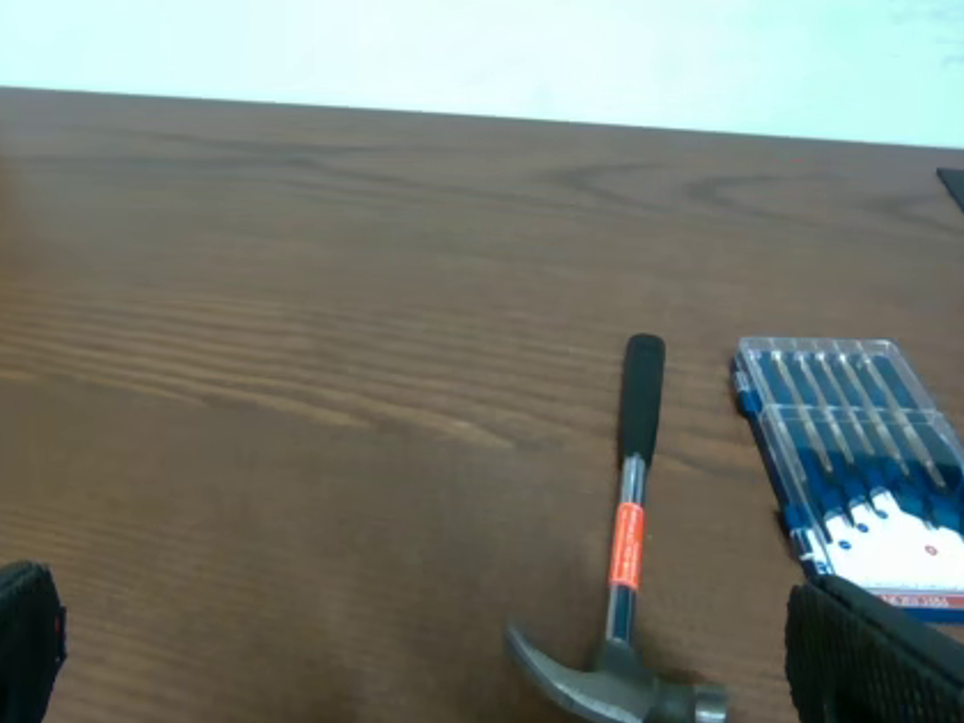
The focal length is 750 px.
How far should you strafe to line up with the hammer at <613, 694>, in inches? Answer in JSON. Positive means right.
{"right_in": 2.1}

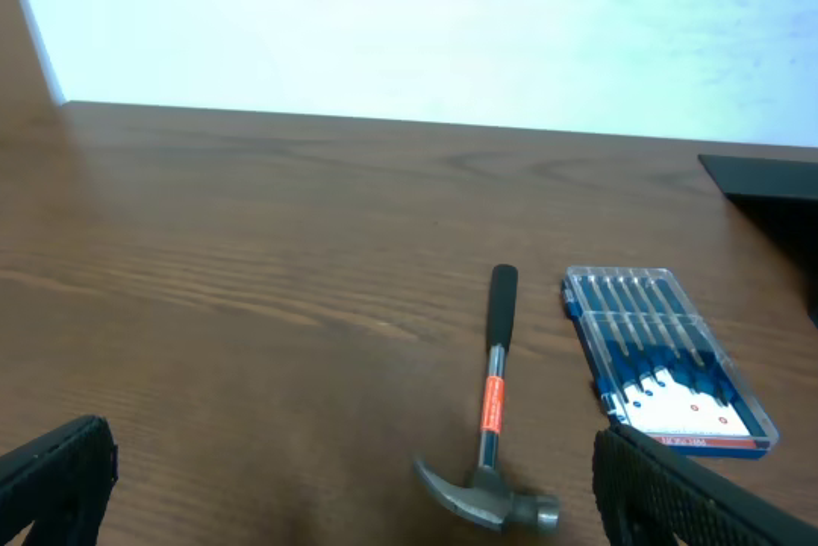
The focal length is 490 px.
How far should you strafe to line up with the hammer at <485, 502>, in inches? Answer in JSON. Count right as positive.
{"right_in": 2.2}

